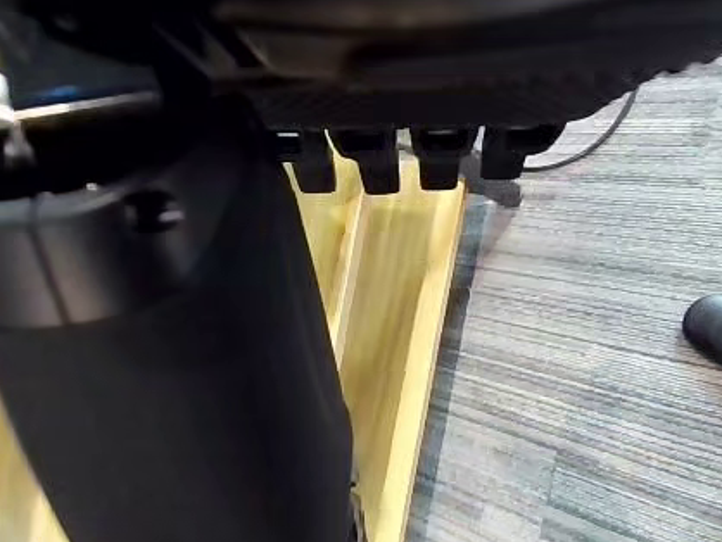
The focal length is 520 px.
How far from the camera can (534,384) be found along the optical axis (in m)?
0.589

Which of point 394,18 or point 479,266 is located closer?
point 394,18

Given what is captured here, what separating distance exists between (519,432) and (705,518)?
0.628ft

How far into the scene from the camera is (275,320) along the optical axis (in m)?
0.055

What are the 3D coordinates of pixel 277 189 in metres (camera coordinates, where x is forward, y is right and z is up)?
(0.058, -0.009, 0.009)

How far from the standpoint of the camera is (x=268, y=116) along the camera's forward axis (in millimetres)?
61

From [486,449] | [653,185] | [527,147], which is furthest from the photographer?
[486,449]

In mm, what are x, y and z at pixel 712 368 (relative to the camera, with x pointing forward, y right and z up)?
(493, 346, -96)

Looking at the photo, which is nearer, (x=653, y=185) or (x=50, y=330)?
(x=50, y=330)

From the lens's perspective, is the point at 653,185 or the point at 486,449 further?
the point at 486,449

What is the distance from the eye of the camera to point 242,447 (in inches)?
2.14

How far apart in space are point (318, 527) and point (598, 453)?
0.572 metres

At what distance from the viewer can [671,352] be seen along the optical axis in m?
0.513

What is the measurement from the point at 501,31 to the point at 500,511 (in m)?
0.651

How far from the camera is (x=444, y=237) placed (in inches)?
22.20

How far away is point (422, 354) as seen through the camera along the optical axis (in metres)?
0.569

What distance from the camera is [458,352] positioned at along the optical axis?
2.120ft

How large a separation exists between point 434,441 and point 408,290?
0.220 meters

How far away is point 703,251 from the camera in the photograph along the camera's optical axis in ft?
1.651

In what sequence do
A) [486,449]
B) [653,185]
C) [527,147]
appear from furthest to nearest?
1. [486,449]
2. [653,185]
3. [527,147]

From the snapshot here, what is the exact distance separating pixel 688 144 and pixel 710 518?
0.372 m

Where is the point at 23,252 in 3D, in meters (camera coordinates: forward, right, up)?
(0.045, -0.028, 0.002)

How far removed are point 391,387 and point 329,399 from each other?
517mm
